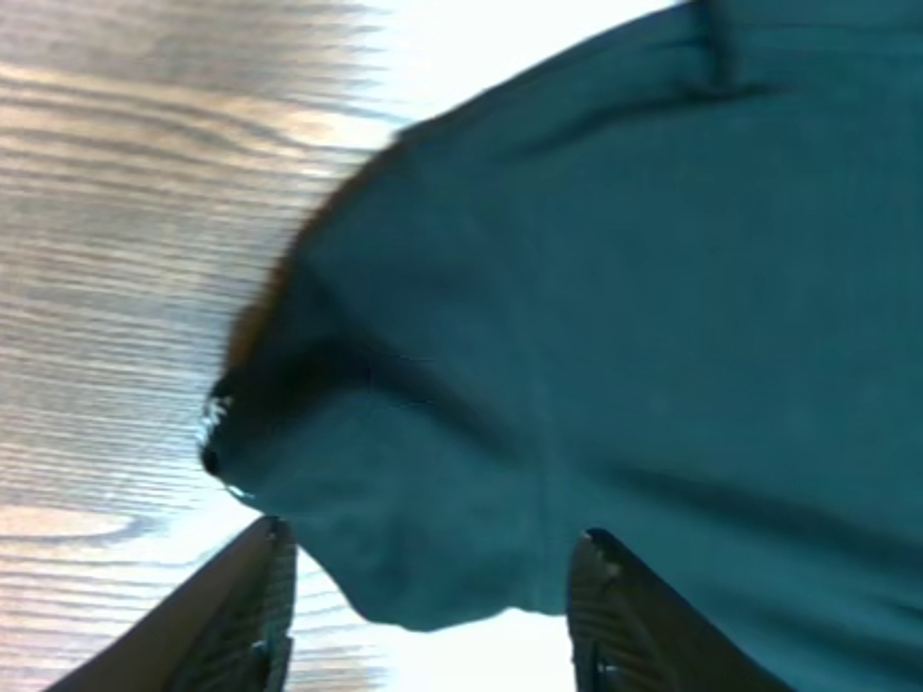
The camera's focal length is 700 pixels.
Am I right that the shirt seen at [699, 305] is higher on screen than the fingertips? Yes.
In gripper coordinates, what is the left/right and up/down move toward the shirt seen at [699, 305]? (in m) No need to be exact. 0.09 meters right and 0.04 meters down.
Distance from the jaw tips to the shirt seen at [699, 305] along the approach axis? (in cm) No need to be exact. ~16 centimeters.
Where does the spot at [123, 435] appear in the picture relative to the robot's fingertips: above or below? Above.
